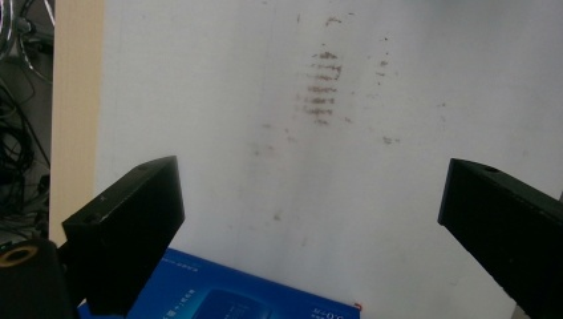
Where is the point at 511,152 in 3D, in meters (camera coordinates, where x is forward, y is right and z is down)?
(0.264, 0.214, -0.006)

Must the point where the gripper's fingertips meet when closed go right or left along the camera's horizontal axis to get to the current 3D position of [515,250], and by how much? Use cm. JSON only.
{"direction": "right", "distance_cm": 4.3}

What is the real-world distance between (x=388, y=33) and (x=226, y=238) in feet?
0.92

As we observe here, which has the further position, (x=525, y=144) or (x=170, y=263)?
(x=170, y=263)

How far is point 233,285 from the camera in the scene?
31.3cm

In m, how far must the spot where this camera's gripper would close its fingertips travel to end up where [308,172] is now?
0.20

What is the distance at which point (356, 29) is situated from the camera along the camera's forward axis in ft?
0.91

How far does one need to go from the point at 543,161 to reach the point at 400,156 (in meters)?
0.12

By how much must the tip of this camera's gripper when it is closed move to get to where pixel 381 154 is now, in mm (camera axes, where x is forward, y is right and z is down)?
(176, 91, -11)

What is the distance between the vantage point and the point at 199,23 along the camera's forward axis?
1.016 ft

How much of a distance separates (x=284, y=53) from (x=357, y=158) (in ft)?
0.43

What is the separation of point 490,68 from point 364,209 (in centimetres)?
17.4

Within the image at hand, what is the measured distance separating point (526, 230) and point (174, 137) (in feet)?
1.08

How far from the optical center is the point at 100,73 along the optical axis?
347 mm

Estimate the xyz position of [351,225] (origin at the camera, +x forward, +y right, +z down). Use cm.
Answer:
(30.5, 7.5, 7.0)

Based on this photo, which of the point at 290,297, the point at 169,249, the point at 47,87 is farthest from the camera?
the point at 47,87

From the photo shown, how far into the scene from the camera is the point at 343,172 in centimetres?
29.9

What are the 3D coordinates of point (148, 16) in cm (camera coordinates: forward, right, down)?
(32.2, -14.9, -16.1)

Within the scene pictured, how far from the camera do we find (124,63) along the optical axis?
1.106ft

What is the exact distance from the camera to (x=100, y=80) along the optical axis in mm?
348

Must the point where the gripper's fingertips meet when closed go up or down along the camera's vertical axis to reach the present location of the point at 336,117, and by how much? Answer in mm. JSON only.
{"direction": "up", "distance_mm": 49}

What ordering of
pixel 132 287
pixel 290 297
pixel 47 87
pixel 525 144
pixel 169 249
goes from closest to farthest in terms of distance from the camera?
pixel 132 287
pixel 525 144
pixel 290 297
pixel 169 249
pixel 47 87

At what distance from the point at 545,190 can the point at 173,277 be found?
0.37 meters

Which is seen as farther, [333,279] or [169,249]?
[169,249]

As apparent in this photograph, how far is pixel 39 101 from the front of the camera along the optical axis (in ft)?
3.95

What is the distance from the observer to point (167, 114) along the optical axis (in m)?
0.33
